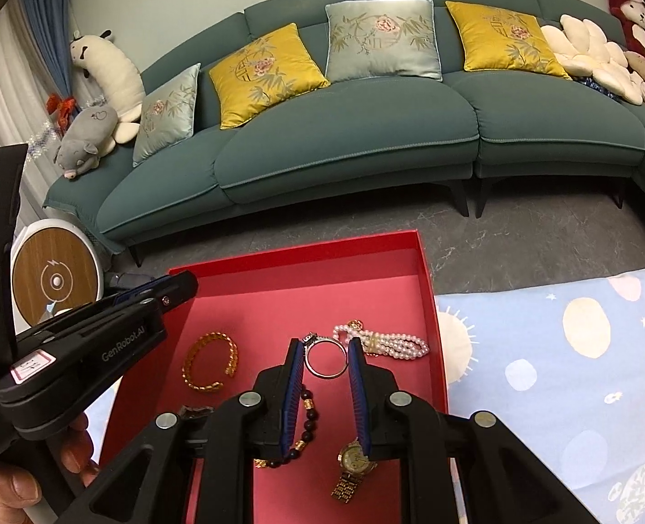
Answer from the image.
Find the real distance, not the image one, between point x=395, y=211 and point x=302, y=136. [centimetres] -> 42 centimeters
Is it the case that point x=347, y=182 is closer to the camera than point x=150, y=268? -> Yep
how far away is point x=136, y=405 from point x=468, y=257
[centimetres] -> 78 centimeters
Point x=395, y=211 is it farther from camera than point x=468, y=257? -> Yep
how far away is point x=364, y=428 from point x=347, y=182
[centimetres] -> 69 centimeters
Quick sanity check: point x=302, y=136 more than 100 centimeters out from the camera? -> Nope
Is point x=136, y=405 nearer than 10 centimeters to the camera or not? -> Nope
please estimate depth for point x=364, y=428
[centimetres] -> 7 centimeters
